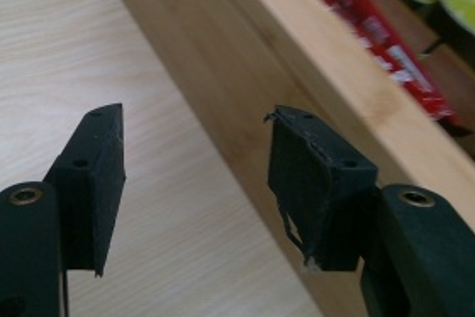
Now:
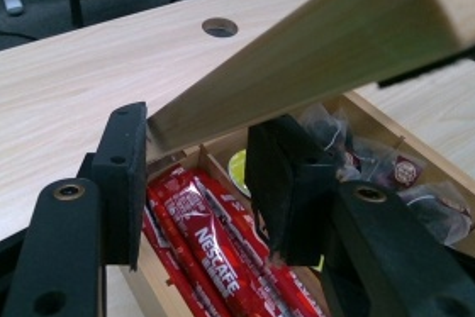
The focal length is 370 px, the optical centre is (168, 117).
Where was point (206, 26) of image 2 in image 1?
out of view
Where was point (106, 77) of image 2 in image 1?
out of view
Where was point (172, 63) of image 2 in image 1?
out of view
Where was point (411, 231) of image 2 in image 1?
on the gripper
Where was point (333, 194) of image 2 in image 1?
on the gripper
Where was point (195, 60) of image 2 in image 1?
out of view
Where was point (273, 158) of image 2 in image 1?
on the gripper
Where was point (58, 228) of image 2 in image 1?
on the gripper
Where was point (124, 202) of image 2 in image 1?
on the gripper
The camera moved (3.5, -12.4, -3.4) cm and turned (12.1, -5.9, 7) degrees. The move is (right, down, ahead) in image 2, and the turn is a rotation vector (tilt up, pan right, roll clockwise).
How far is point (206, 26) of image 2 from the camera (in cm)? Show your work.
Same point in image 1: out of view, so can't triangulate
Depth ≈ 51.8 cm
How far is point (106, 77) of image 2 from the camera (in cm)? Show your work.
Same point in image 1: out of view, so can't triangulate
Depth ≈ 42.8 cm
